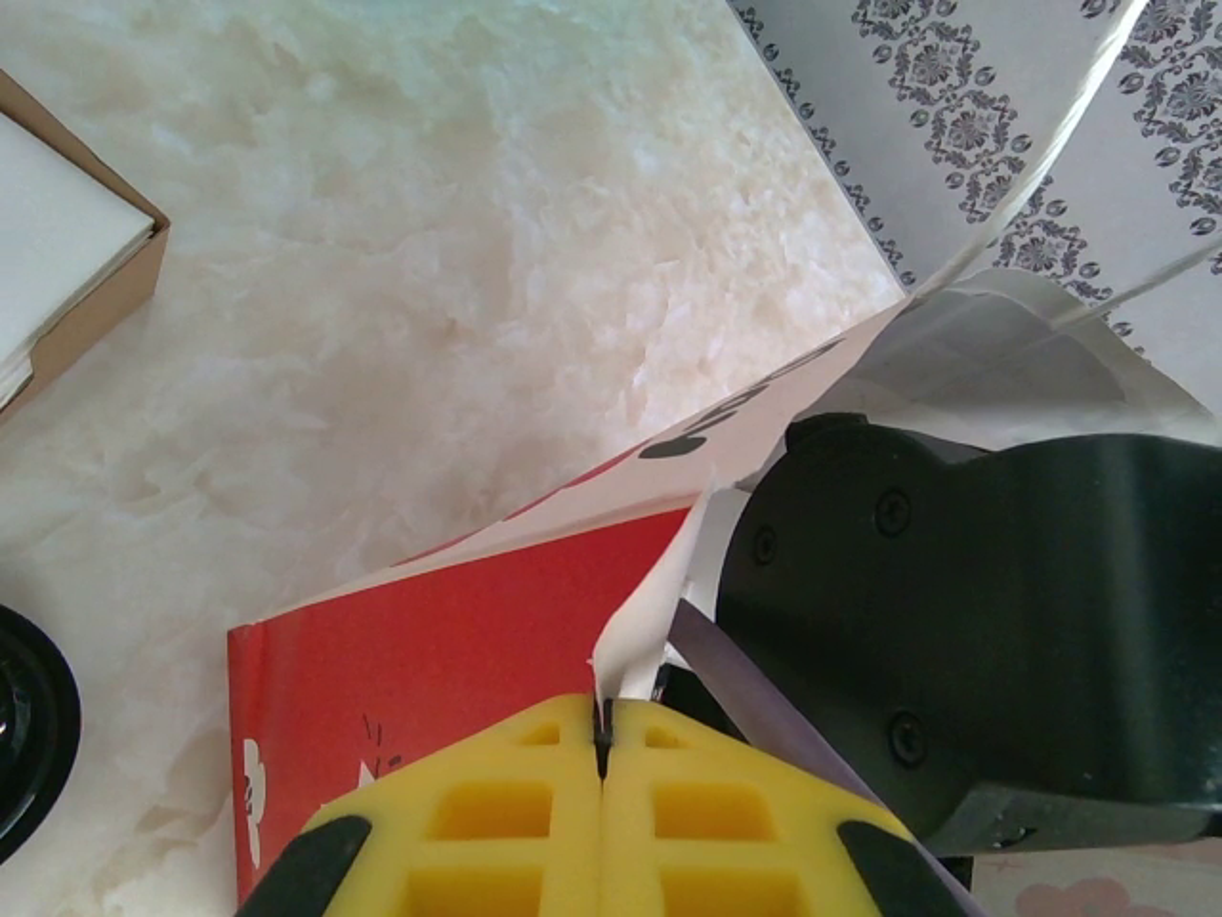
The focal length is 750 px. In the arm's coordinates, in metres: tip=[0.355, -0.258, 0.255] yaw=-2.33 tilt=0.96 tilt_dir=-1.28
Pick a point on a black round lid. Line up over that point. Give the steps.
Black round lid: pixel (41, 702)
Going straight down, the gripper lands at: (257, 724)
Gap right in the picture ~ -0.060 m
Gap up in the picture ~ 0.007 m
Picture right, in the arm's axes = (cos(yaw), sin(yaw)) = (cos(-2.33), sin(-2.33)) = (-0.688, -0.725)
Picture up, in the arm's axes = (-sin(yaw), cos(yaw)) = (0.725, -0.688)
Move = gap right * picture right + gap up * picture up = -0.060 * (-0.688, -0.725) + 0.007 * (0.725, -0.688) = (0.046, 0.039) m
Goal = tip + move = (0.355, -0.258) + (0.046, 0.039) = (0.401, -0.219) m
Length of the move = sqrt(0.046**2 + 0.039**2) = 0.060 m
Lined up before the move (within 0.02 m)? 0.060 >= 0.02, so no
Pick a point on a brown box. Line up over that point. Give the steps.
Brown box: pixel (111, 300)
Going straight down, the gripper lands at: (257, 724)
Gap right in the picture ~ -0.067 m
Gap up in the picture ~ 0.140 m
Picture right, in the arm's axes = (cos(yaw), sin(yaw)) = (cos(-2.33), sin(-2.33)) = (-0.688, -0.725)
Picture up, in the arm's axes = (-sin(yaw), cos(yaw)) = (0.725, -0.688)
Move = gap right * picture right + gap up * picture up = -0.067 * (-0.688, -0.725) + 0.140 * (0.725, -0.688) = (0.148, -0.048) m
Goal = tip + move = (0.355, -0.258) + (0.148, -0.048) = (0.503, -0.306) m
Length of the move = sqrt(0.148**2 + (-0.048)**2) = 0.156 m
Lined up before the move (within 0.02 m)? 0.156 >= 0.02, so no
